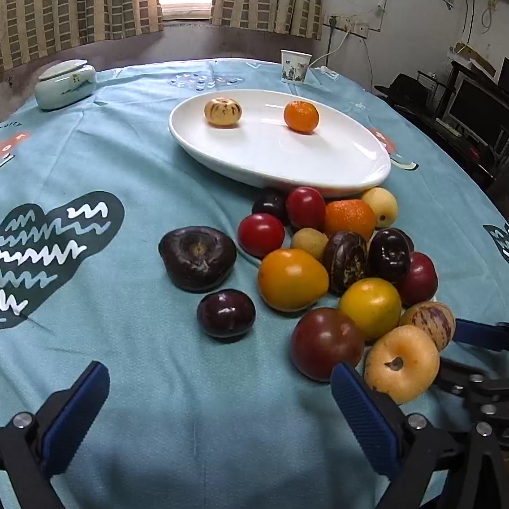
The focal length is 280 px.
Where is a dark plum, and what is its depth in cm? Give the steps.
Location: (226, 312)
Opposite edges: (200, 324), (254, 306)
Size in pixels = sqrt((254 - 200)**2 + (324 - 306)**2) = 57 px
Physical size ~ 3.1 cm
Depth = focal length * physical size / size in pixels = 280 * 3.1 / 57 = 15.2 cm
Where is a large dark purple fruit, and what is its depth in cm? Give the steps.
Location: (197, 258)
Opposite edges: (166, 270), (233, 243)
Size in pixels = sqrt((233 - 166)**2 + (270 - 243)**2) = 72 px
Physical size ~ 4.6 cm
Depth = focal length * physical size / size in pixels = 280 * 4.6 / 72 = 17.9 cm
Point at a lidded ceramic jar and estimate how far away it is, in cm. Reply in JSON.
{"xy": [66, 84], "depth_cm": 36.1}
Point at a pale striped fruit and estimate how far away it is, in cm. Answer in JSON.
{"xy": [222, 112], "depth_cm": 28.0}
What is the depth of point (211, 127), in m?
0.298
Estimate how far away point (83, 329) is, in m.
0.156
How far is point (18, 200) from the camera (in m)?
0.227
